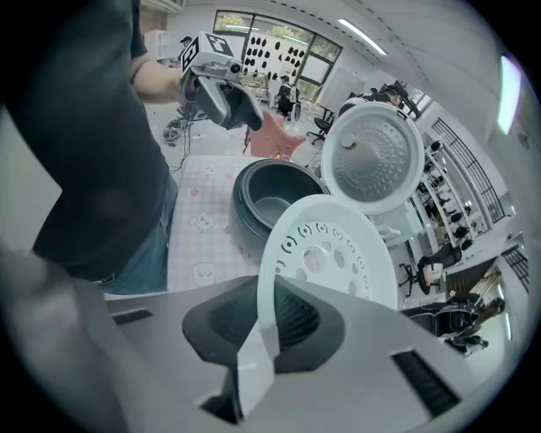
whats closer to the camera the surface at (268,112) or the surface at (181,133)
The surface at (268,112).
For the tray at (330,254) and the surface at (298,124), whose distance to the camera is larger?
The surface at (298,124).
hey which is further back, the surface at (265,138) or the surface at (328,268)
The surface at (265,138).
Find which of the surface at (278,112) and the surface at (222,205) lies farther from the camera.
The surface at (278,112).
Could you work out the distance between the tray at (330,254) and the surface at (181,133)? In inches, please. No need to be exact.
Approximately 108 in.
What's the length of the vector from the surface at (265,138) to the surface at (328,268)? In inches, please. No need to be exact.
Approximately 53 in.
